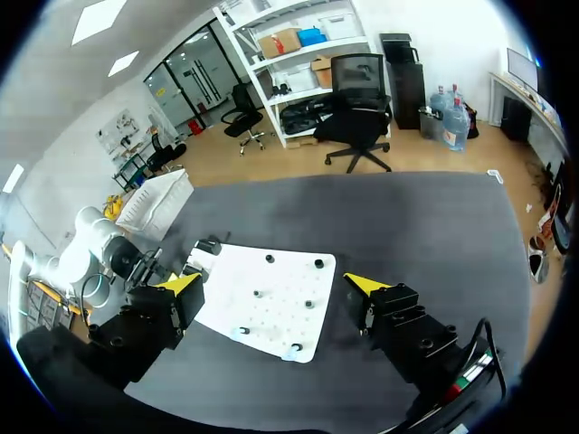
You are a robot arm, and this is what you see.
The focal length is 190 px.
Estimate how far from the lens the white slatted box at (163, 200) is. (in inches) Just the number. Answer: 19
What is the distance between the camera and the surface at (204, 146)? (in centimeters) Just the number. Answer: 331
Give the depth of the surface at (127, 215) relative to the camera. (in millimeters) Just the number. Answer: 599
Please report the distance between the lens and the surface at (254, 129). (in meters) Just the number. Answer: 2.80
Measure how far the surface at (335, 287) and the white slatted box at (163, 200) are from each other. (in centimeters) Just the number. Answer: 50
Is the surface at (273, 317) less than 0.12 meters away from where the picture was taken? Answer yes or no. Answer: no
